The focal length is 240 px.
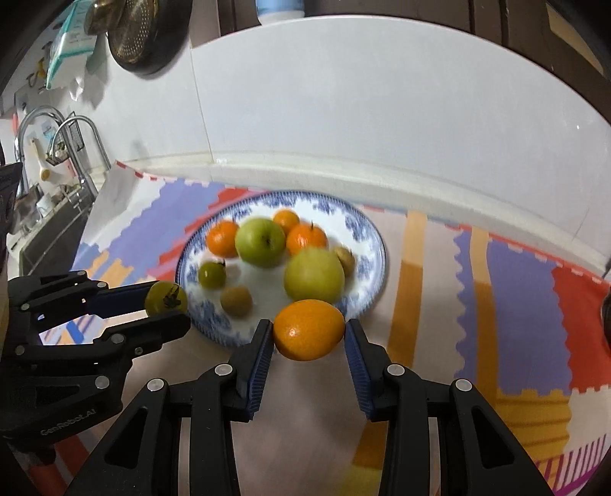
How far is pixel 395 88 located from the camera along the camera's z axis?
0.603 feet

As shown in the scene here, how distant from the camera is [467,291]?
20.1 centimetres

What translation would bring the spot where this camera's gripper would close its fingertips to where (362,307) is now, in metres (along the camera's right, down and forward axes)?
(0.043, 0.000, 0.058)

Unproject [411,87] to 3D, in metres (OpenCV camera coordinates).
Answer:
(0.106, -0.180, 0.175)

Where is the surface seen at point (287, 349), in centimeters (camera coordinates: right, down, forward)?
(-1.0, 4.0, 10.3)

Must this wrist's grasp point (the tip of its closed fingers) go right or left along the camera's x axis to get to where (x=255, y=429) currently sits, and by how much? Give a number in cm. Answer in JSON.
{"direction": "left", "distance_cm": 3.9}

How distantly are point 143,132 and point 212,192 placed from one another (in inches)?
9.79

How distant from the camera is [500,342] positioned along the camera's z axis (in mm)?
158

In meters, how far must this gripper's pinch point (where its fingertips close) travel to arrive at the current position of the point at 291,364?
0.059

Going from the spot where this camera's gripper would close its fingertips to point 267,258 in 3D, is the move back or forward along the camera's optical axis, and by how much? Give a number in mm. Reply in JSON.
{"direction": "forward", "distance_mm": 86}

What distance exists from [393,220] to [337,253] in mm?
104

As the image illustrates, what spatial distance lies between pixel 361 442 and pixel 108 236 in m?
0.473

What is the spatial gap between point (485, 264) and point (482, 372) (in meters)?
0.132

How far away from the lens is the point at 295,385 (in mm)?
157

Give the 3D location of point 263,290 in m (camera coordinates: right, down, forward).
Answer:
(-0.042, 0.027, 0.215)

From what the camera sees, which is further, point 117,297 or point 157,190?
point 157,190

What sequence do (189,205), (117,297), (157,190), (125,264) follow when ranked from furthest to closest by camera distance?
1. (157,190)
2. (189,205)
3. (125,264)
4. (117,297)

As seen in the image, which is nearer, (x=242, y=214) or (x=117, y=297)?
(x=117, y=297)

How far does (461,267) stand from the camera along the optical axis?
0.731 ft

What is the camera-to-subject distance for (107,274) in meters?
0.244

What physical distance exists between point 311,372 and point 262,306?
0.072 m

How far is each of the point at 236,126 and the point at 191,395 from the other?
0.334 m

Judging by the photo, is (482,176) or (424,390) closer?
(424,390)

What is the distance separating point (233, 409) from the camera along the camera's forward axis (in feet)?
0.199

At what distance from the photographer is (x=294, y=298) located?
0.186 meters

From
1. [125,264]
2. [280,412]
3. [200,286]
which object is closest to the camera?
[280,412]

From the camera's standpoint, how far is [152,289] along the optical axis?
0.388 ft
